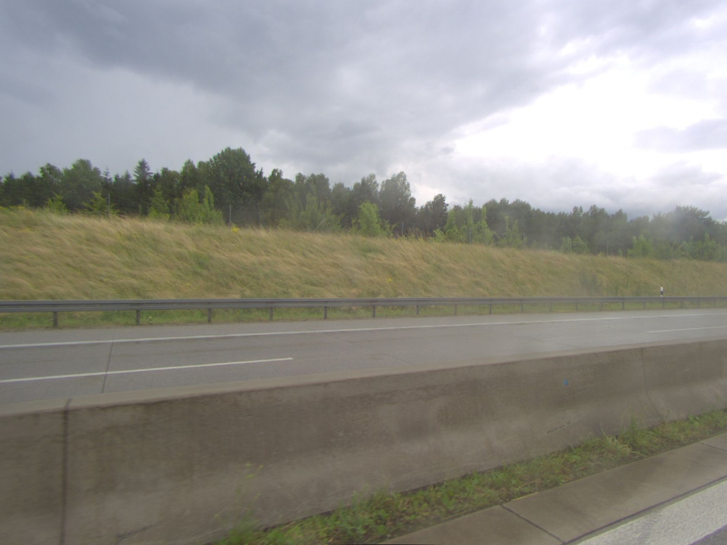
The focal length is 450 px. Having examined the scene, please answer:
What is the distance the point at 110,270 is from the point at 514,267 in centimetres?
2205

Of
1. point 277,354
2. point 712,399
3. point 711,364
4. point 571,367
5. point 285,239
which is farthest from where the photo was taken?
point 285,239

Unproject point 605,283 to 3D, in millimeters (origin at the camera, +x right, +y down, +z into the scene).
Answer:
(16859, 748, 30164)

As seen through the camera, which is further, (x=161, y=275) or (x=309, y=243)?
(x=309, y=243)

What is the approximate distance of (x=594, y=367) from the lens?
4157mm

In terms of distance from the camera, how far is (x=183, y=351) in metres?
8.84

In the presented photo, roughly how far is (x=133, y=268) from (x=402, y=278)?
40.7 feet

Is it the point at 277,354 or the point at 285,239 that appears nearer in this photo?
the point at 277,354

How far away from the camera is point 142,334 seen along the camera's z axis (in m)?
11.0

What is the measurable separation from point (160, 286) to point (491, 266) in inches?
752

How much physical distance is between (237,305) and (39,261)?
722 cm

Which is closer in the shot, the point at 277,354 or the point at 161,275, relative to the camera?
the point at 277,354

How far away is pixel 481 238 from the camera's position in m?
34.5

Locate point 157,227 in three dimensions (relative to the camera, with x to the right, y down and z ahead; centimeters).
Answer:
(-953, -202, 2143)

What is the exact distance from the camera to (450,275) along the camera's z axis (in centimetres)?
2579

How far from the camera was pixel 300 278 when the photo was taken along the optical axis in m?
21.1

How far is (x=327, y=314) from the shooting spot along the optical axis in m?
16.4

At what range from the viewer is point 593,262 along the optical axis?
113 feet

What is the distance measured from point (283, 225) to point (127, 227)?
1023 centimetres

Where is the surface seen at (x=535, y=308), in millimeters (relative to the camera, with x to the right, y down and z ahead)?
(8302, 1647, 21066)

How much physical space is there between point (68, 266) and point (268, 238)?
863cm

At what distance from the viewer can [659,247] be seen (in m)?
45.3

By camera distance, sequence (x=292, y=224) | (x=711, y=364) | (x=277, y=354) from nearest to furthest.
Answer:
(x=711, y=364), (x=277, y=354), (x=292, y=224)
